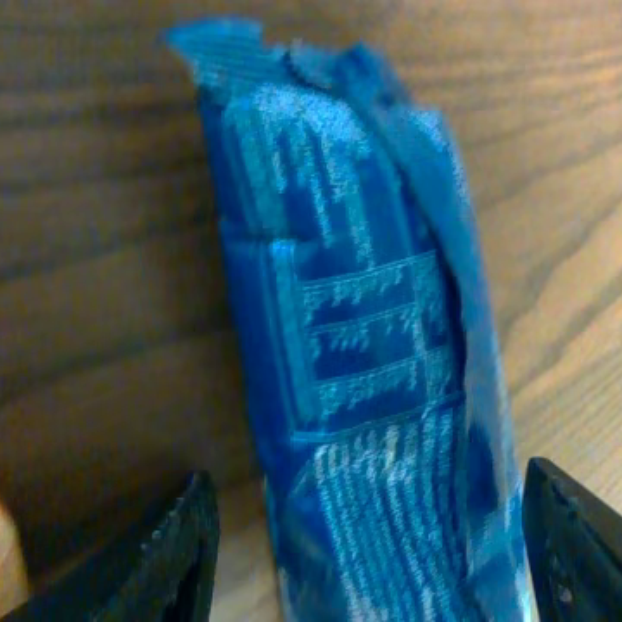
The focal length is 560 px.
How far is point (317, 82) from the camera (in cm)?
8.2
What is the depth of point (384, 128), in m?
0.08
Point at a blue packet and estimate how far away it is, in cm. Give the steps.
Location: (380, 420)
Edges: (240, 345), (486, 296)
Apparent size = sqrt((486 - 240)^2 + (345 - 296)^2) = 251 px
Physical size ≈ 4.2 cm
Distance = focal length * physical size / apparent size = 560 * 4.2 / 251 = 9.4 cm
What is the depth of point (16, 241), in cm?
8.0
